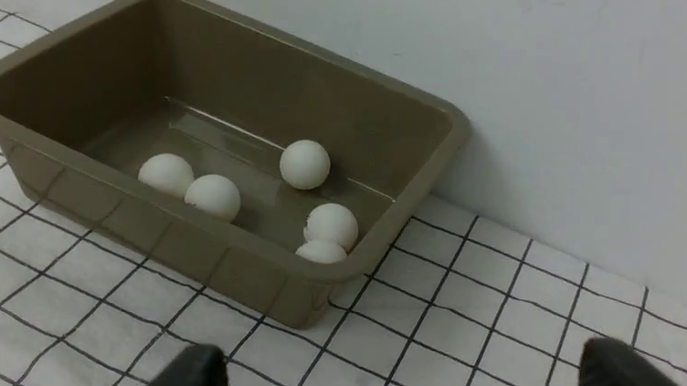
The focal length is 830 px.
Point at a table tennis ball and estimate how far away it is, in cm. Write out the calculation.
Pixel: (306, 162)
Edge pixels: (280, 164), (330, 164)
Size in the image = 330 - 280 = 50 px
Real size ≈ 4.0 cm
Depth = focal length · real size / size in the image = 830 · 4.0 / 50 = 66.4 cm
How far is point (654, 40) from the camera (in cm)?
54.2
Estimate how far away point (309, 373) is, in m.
0.529
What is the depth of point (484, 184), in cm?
67.0
